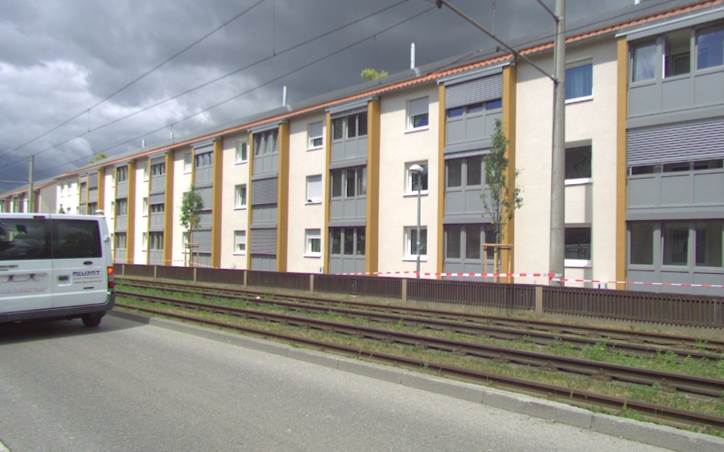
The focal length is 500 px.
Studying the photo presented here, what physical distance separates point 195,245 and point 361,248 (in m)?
13.8

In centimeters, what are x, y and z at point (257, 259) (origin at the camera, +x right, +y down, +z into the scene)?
(-569, 182, 2824)

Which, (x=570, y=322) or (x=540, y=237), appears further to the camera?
(x=540, y=237)

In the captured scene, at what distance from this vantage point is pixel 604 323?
990 centimetres

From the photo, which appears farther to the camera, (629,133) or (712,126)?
(629,133)

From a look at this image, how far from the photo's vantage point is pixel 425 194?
20788 millimetres

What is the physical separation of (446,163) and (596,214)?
5.98m

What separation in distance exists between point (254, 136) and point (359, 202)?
9.43 meters

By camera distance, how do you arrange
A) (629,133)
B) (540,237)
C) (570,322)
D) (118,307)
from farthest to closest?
(540,237)
(629,133)
(570,322)
(118,307)

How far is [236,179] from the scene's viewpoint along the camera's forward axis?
30.8m

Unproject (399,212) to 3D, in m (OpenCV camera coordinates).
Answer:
(1.59, -0.53, 21.34)

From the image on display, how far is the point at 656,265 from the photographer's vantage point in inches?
540

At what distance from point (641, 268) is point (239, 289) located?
14.0m

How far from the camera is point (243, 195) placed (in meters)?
31.3

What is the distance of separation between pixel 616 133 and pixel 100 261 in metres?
14.1

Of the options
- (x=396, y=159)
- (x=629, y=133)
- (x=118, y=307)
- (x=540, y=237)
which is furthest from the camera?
(x=396, y=159)

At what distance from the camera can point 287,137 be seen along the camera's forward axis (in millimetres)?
27072

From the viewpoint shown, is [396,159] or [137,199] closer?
[396,159]

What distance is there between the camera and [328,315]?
40.2 feet

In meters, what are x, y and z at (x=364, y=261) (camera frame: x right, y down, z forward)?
(0.14, 1.53, 22.22)

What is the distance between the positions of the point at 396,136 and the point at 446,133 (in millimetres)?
3023

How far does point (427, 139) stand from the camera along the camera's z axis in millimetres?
20471

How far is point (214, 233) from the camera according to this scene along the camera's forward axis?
1244 inches
